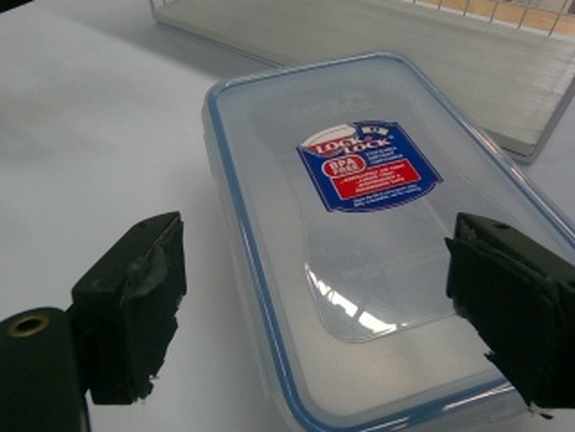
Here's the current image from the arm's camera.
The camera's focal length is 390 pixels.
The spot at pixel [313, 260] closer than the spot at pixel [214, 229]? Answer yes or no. yes
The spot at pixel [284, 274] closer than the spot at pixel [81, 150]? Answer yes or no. yes
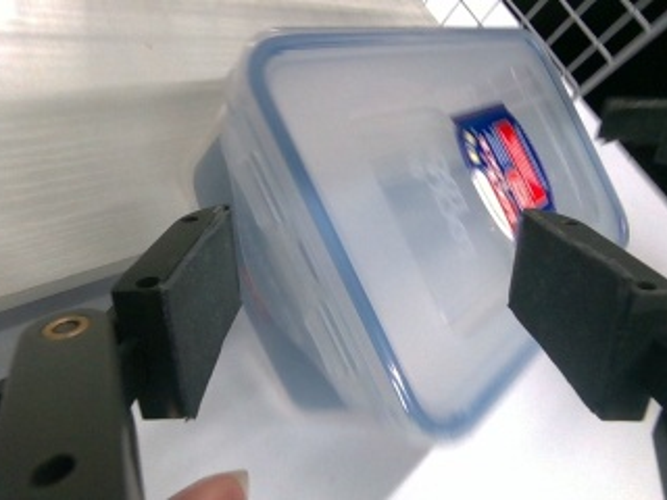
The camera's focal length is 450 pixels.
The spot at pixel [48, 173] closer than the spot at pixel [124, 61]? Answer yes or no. yes
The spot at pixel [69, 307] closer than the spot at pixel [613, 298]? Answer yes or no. no
